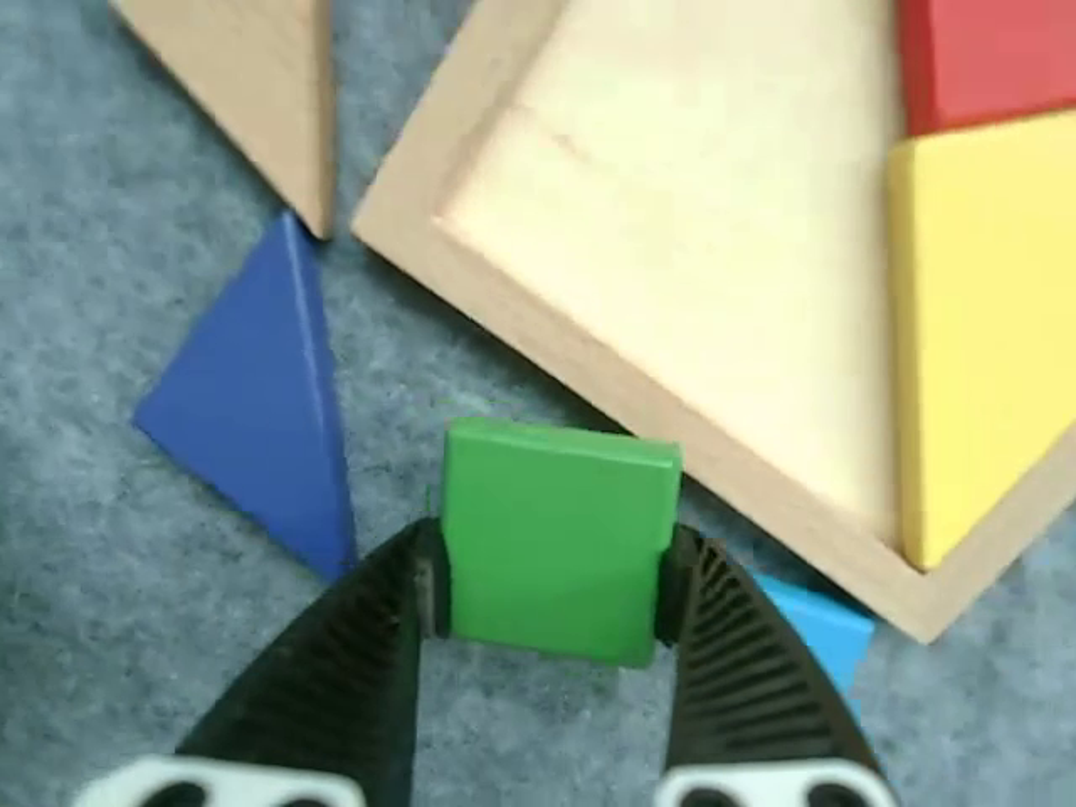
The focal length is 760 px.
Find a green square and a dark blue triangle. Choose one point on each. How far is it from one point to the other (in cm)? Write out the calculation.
Green square: at (559, 538), depth ≈ 11.5 cm
Dark blue triangle: at (254, 395), depth ≈ 12.6 cm
Difference in the image plane ≈ 5.5 cm
Depth difference = 12.6 - 11.5 = 1.1 cm
Straight-line distance = √(difference in the image plane² + depth difference²) = √(5.5² + 1.1²) = 5.6 cm
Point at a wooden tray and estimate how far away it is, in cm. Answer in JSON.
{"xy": [673, 202], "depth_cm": 12.1}
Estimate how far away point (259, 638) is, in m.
0.15
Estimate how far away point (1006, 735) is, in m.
0.14
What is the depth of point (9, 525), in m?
0.15
